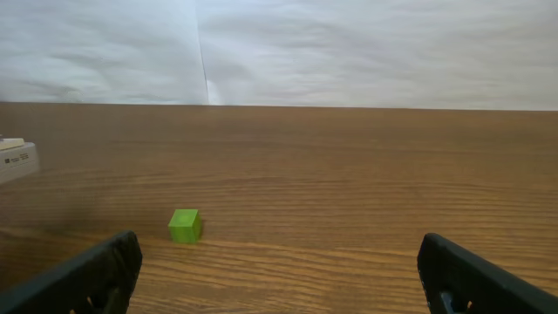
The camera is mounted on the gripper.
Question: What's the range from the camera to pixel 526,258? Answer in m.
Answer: roughly 0.288 m

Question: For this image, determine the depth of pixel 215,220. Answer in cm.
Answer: roughly 34.7 cm

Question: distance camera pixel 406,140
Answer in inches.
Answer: roughly 19.4 in

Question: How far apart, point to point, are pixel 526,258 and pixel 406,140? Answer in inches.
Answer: roughly 9.7 in

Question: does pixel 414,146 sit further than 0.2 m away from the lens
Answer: yes

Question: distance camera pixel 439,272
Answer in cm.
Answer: roughly 8.6 cm

